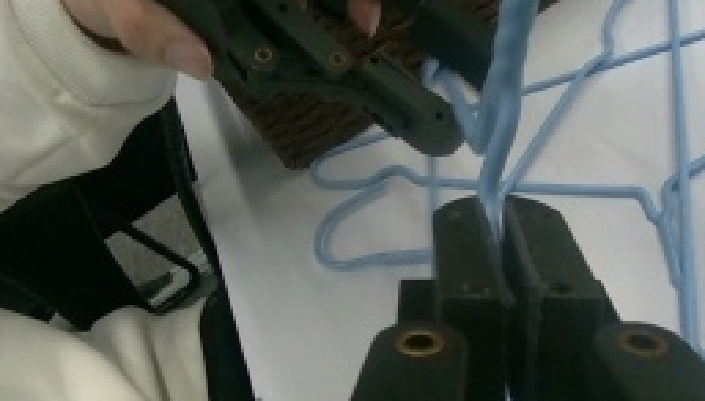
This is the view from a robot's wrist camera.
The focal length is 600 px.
Prompt: Could you estimate how far the surface at (566, 45) is from the camera? In inches, please. Round it.
Response: 14 inches.

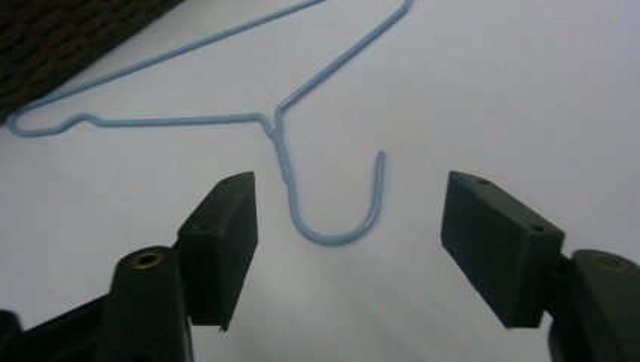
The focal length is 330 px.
Prompt: Could you estimate how far the hook @ (343, 239) is from the camera? In inches, please. Round it.
Response: 7 inches.

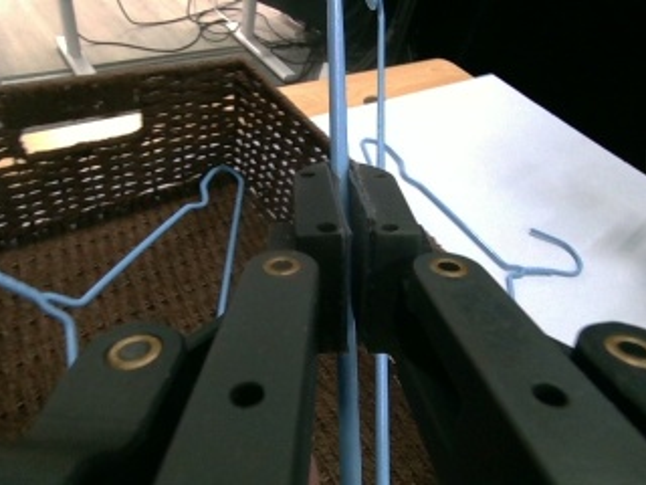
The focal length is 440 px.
Prompt: Could you estimate how far the basket @ (148, 287) is from the camera? In inches, please. Round it.
Response: 13 inches.

